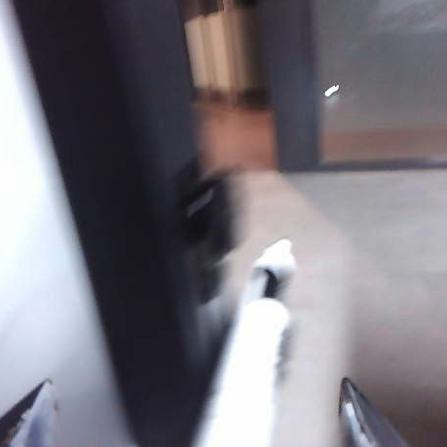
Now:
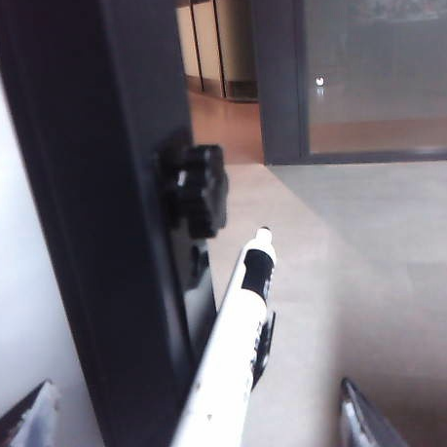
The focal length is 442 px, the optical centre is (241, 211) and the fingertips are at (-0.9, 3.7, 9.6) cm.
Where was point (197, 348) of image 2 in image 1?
[210, 355]
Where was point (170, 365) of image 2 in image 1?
[185, 371]
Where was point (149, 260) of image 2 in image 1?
[164, 279]
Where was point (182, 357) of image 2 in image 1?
[196, 364]
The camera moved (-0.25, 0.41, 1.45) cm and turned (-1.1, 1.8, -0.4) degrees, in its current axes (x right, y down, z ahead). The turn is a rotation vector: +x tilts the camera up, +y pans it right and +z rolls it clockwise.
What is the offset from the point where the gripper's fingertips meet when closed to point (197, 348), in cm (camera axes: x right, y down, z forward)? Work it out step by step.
Same point in image 1: (210, 355)
Lens distortion: small
With the camera's turn undone = (210, 355) rotated by (1.1, -1.8, 0.4) degrees = (195, 346)
Disparity in x = 195 − 197 = -2 px, too small to triangulate
Depth ≈ 13.6 cm
Right of the camera = (x − centre x) × depth ÷ focal length = (197 − 241) × 13.6 ÷ 442 = -1.4 cm
Down from the camera = (y − centre y) × depth ÷ focal length = (348 − 211) × 13.6 ÷ 442 = 4.2 cm
From the fingertips = (right, down, depth) − fingertips = (-1.4, 4.2, 13.6) − (-0.9, 3.7, 9.6) = (-0.5, 0.5, 4.0) cm
Between the fingers? no
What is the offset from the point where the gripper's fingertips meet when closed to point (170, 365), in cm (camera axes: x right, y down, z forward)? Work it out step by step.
Same point in image 1: (185, 371)
Lens distortion: small
With the camera's turn undone = (185, 371) rotated by (1.1, -1.8, 0.4) degrees = (170, 362)
Disparity in y = 362 − 365 = -3 px, too small to triangulate
Depth ≈ 12.2 cm
Right of the camera = (x − centre x) × depth ÷ focal length = (170 − 241) × 12.2 ÷ 442 = -2.0 cm
Down from the camera = (y − centre y) × depth ÷ focal length = (365 − 211) × 12.2 ÷ 442 = 4.3 cm
From the fingertips = (right, down, depth) − fingertips = (-2.0, 4.3, 12.2) − (-0.9, 3.7, 9.6) = (-1.1, 0.6, 2.6) cm
Between the fingers? no
